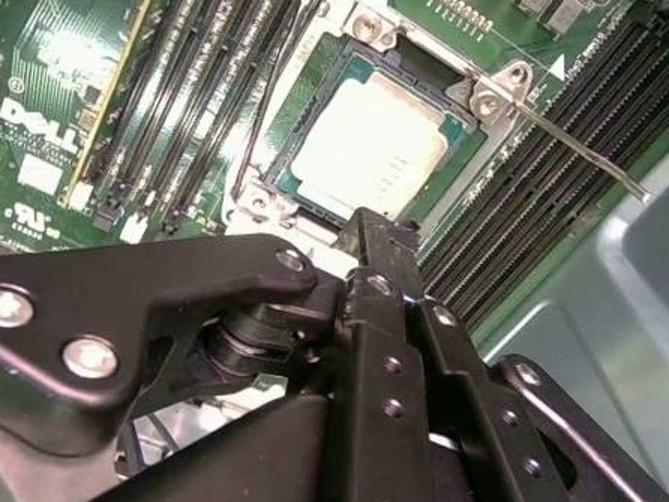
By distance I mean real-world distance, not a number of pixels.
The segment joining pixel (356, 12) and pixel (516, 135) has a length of 6.9 cm.
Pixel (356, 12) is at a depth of 18.0 cm.
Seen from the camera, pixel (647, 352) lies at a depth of 18.0 cm.
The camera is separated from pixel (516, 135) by 20.5 cm.
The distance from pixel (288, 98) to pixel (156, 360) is 12.3 cm.
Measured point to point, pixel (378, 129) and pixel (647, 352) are 10.9 cm apart.
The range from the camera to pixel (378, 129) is 19.6 cm.
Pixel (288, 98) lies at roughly 19.7 cm from the camera.
